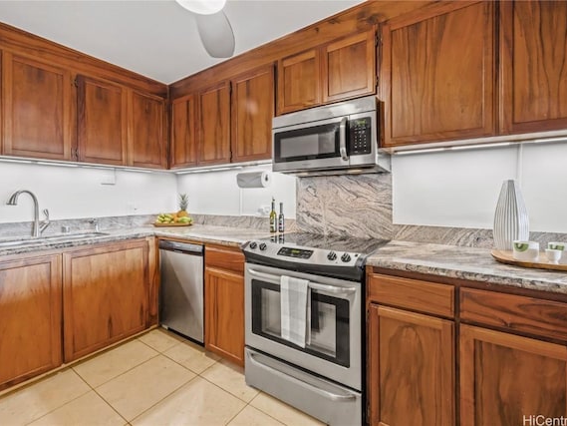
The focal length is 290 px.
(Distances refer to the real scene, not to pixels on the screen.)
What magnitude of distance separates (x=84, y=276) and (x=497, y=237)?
2.73 meters

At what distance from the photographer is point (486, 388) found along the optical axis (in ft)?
4.00

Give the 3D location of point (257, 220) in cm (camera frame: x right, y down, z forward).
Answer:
(-25, 8, 284)

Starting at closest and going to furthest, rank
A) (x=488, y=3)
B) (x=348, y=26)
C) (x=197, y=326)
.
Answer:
(x=488, y=3) < (x=348, y=26) < (x=197, y=326)

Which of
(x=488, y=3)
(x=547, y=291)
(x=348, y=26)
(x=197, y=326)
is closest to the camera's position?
(x=547, y=291)

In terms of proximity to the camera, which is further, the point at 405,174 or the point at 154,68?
the point at 154,68

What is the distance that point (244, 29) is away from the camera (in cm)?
211

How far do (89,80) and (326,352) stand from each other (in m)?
2.85

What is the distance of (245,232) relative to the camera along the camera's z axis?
2.54m

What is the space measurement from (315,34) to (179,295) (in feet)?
7.50

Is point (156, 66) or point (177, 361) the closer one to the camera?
point (177, 361)

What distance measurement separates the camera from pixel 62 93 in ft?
7.79

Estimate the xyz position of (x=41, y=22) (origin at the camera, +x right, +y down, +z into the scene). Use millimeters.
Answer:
(-1676, -1318, 2039)

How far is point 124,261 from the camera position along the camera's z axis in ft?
8.04

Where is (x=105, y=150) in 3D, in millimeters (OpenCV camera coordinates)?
(-1611, -567, 2655)

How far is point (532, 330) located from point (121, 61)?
11.0 ft

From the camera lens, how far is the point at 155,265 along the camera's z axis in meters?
2.66

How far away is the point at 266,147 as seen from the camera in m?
2.35

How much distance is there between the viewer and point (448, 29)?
1.59 metres

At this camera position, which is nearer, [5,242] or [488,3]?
[488,3]

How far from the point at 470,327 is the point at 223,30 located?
1865 millimetres

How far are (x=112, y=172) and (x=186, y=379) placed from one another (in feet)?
6.92

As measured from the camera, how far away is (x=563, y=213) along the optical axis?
1.56 metres
